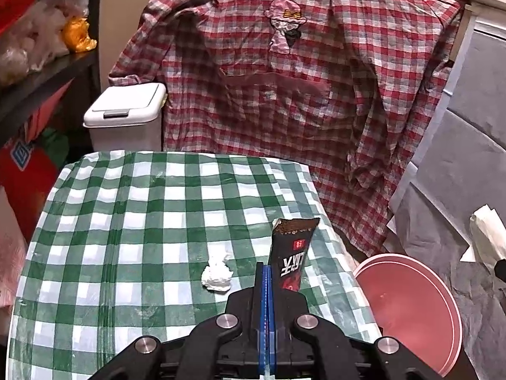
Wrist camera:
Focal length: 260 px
Compared with the white tissue located at 216,275, is the red plaid shirt located at 319,66 closer to the camera or farther from it?
=> farther
which way does the pink bin located at 413,305 move in the image to get to the white bin located at 125,117, up or down?
=> up
Compared with the white bin located at 125,117, which side is the white tissue located at 216,275 on in the image, left or right?
=> right
From the viewpoint of the camera, is the black snack sachet located at 291,235 to the right or left of the white bin located at 125,117?
=> right
Look at the pink bin located at 413,305: is the white bin located at 125,117 to its left or its right in the photo?
=> left
